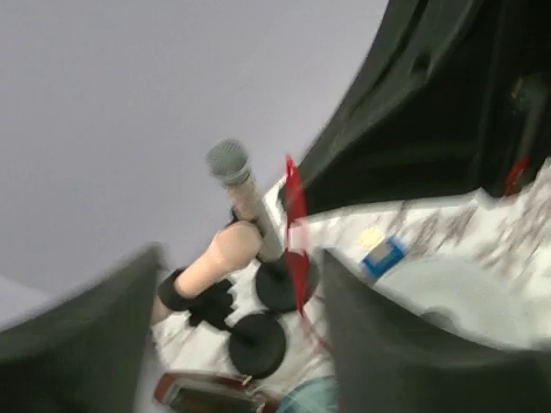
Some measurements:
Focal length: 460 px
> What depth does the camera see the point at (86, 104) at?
63.1 centimeters
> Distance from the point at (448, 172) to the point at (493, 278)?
43.2 centimeters
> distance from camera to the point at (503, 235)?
65.0 centimeters
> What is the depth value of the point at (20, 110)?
58.5 centimeters
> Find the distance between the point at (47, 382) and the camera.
6.7 centimeters
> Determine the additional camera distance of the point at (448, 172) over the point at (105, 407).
9.8 centimeters
